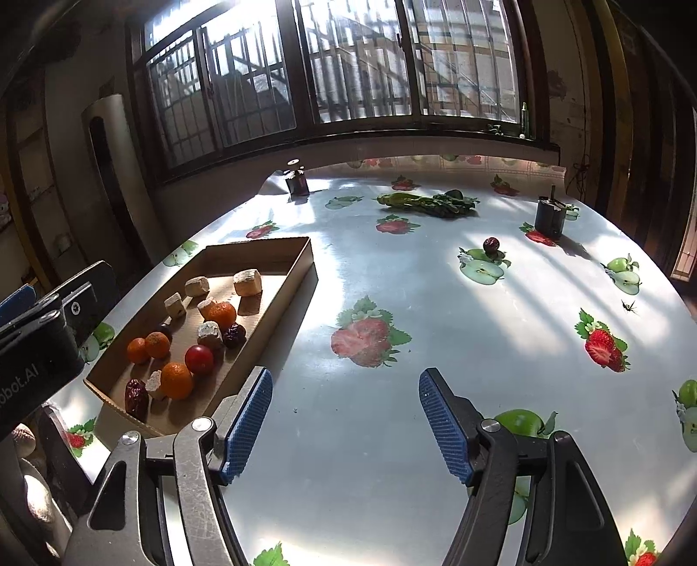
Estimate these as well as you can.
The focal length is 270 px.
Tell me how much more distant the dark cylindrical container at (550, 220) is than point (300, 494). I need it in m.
about 0.200 m
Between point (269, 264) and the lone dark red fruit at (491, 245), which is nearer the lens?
the lone dark red fruit at (491, 245)
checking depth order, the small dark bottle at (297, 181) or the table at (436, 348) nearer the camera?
the table
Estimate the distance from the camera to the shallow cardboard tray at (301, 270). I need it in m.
about 0.327 m
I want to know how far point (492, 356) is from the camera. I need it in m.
about 0.208 m
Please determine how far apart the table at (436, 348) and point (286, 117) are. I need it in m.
about 1.649 m
